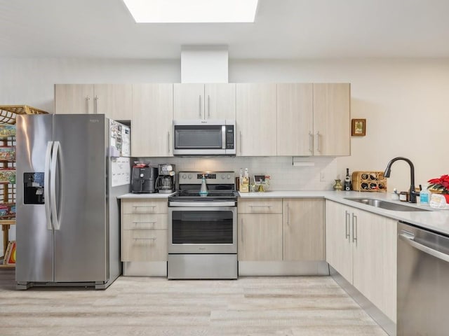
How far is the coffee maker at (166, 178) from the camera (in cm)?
345.3
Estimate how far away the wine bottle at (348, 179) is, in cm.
360.8
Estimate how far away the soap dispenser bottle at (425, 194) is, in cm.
221.7
